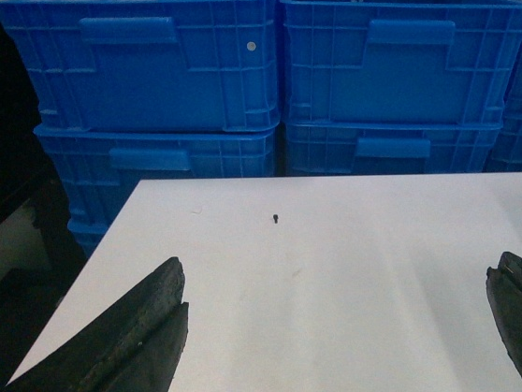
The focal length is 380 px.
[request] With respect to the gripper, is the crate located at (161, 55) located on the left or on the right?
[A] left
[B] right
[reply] A
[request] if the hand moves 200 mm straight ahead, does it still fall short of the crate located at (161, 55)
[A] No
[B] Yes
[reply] B
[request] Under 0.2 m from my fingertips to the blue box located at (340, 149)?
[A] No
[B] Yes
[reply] A
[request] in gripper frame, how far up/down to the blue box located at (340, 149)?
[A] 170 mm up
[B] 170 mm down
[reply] B
